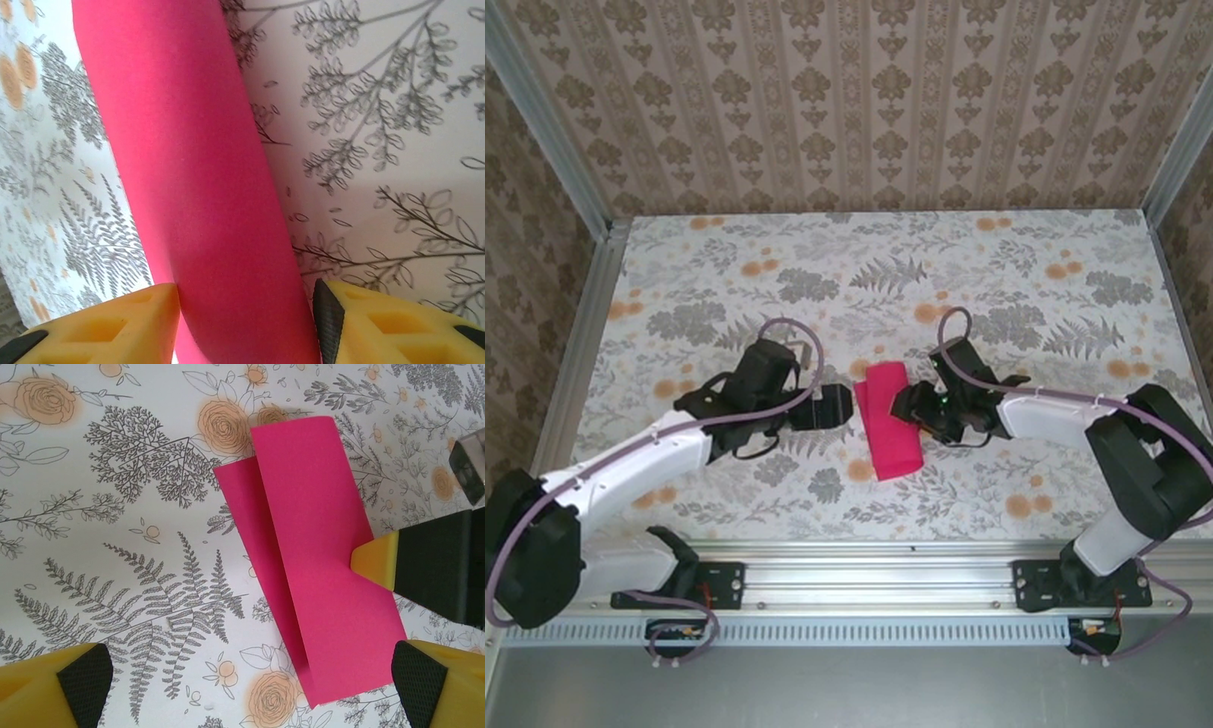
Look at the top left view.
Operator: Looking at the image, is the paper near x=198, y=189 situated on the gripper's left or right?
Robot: left
